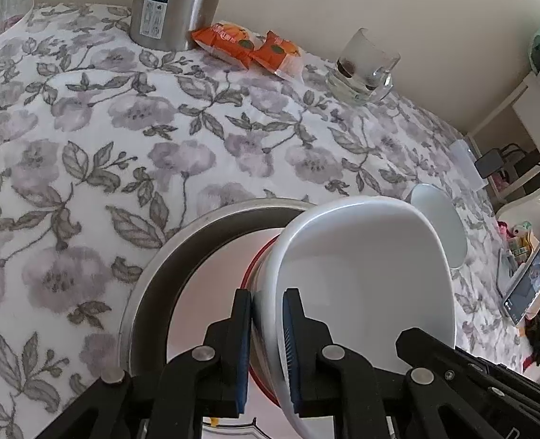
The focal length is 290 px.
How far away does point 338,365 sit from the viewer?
2.84 inches

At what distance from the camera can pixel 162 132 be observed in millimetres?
287

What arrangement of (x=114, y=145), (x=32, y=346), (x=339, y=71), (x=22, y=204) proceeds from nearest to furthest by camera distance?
(x=32, y=346) → (x=22, y=204) → (x=114, y=145) → (x=339, y=71)

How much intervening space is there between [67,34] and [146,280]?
0.432 metres

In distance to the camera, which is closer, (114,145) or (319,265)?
(319,265)

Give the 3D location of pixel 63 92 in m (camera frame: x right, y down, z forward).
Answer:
(-0.246, -0.153, 0.260)

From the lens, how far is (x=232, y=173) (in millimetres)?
296

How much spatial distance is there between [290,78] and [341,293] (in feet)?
1.112

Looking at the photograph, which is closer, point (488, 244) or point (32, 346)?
point (32, 346)

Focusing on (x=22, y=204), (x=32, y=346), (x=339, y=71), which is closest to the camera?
(x=32, y=346)

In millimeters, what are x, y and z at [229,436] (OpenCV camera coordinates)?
(-25, 140, 150)

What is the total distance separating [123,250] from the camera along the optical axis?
0.724 ft

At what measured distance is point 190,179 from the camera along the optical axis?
274mm

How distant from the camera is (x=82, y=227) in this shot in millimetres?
214

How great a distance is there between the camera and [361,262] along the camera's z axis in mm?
162

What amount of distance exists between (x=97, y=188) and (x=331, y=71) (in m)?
0.404

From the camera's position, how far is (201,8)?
1.038ft

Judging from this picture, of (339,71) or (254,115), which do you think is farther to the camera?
(339,71)

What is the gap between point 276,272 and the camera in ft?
0.322

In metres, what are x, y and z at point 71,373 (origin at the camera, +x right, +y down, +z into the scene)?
(-0.150, 0.117, 0.160)

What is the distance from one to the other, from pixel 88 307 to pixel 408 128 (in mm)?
566

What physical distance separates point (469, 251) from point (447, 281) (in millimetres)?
356

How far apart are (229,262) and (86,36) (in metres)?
0.419
